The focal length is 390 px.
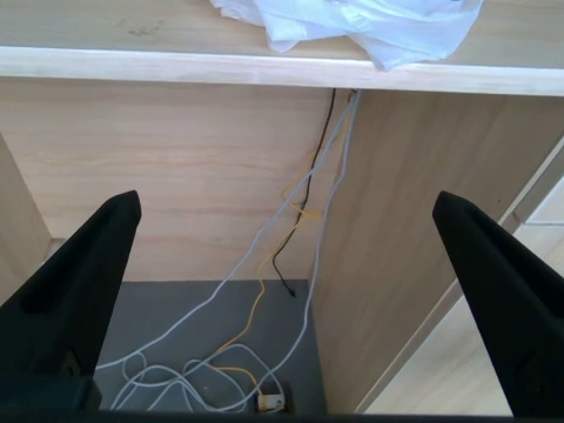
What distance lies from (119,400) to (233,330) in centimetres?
33.5

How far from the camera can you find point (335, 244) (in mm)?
952

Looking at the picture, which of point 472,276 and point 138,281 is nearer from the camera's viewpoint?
point 472,276

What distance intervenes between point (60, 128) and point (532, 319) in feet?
2.934

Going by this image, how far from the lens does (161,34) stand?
0.240 metres

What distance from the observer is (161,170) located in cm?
90.0

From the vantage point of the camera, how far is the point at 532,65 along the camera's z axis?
0.250m

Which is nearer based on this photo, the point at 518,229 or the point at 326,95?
the point at 518,229

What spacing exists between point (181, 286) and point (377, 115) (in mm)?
774

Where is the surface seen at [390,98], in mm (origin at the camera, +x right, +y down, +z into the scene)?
(177, -185, 663)

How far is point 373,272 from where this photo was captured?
0.730 meters

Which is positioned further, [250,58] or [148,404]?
[148,404]

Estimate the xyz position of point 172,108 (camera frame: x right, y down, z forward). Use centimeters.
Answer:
(-22.1, -20.6, 79.2)

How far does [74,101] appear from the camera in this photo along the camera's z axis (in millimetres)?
760

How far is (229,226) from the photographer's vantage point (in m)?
1.049

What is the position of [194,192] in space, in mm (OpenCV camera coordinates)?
(-212, -46, 954)

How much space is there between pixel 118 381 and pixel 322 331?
0.548 m

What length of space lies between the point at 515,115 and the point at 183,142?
636 mm

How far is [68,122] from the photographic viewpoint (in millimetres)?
790

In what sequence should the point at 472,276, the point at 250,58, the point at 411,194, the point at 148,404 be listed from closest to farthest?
the point at 472,276
the point at 250,58
the point at 411,194
the point at 148,404

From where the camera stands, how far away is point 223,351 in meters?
1.068

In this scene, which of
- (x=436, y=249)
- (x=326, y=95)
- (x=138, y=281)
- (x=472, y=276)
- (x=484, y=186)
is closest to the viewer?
(x=472, y=276)

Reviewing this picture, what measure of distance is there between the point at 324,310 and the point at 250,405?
307mm
